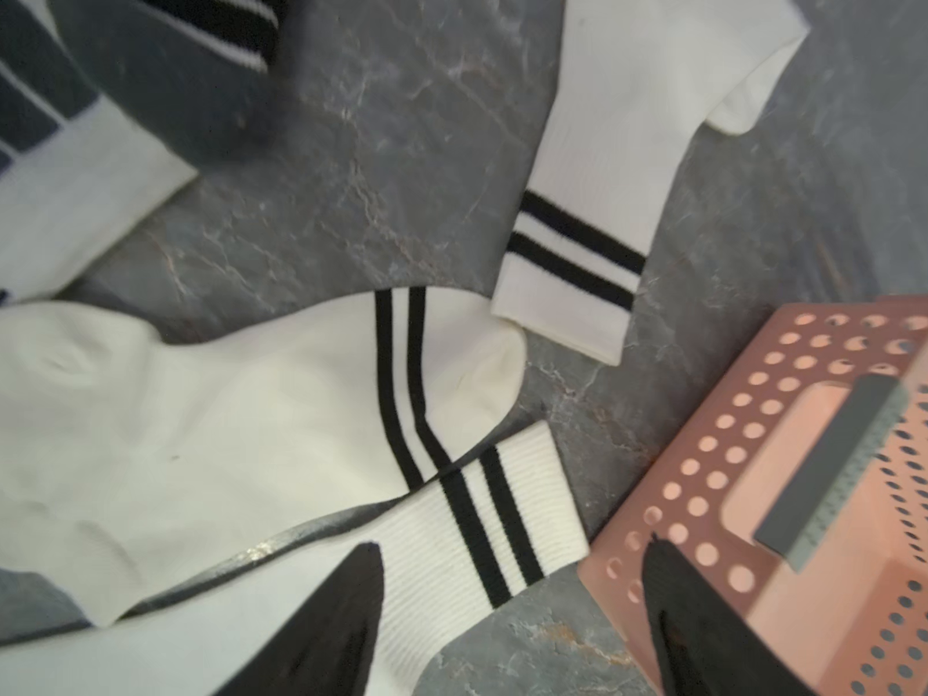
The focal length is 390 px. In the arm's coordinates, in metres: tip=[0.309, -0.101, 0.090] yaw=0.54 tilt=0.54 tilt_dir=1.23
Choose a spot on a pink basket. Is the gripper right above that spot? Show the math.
Pink basket: at (816, 602)
Spot straight below the gripper: (428, 450)
Offset right in the picture ~ 0.293 m
Offset up in the picture ~ -0.161 m
Picture right, in the arm's axes = (cos(yaw), sin(yaw)) = (cos(0.54), sin(0.54)) = (0.858, 0.514)
Picture up, in the arm's axes = (-sin(yaw), cos(yaw)) = (-0.514, 0.858)
Move = offset right * picture right + offset up * picture up = 0.293 * (0.858, 0.514) + (-0.161) * (-0.514, 0.858) = (0.334, 0.012) m
New position = tip + move = (0.309, -0.101) + (0.334, 0.012) = (0.643, -0.089) m
Length of the move = sqrt(0.334**2 + 0.012**2) = 0.334 m
Lined up (within 0.02 m)? 0.334 >= 0.02, so no
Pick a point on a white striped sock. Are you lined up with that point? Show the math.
White striped sock: at (424, 602)
Spot straight below the gripper: (428, 450)
Offset right in the picture ~ -0.003 m
Offset up in the picture ~ -0.067 m
Picture right, in the arm's axes = (cos(yaw), sin(yaw)) = (cos(0.54), sin(0.54)) = (0.858, 0.514)
Picture up, in the arm's axes = (-sin(yaw), cos(yaw)) = (-0.514, 0.858)
Move = offset right * picture right + offset up * picture up = -0.003 * (0.858, 0.514) + (-0.067) * (-0.514, 0.858) = (0.032, -0.059) m
New position = tip + move = (0.309, -0.101) + (0.032, -0.059) = (0.341, -0.160) m
Length of the move = sqrt(0.032**2 + (-0.059)**2) = 0.067 m
Lined up (within 0.02 m)? 0.067 >= 0.02, so no
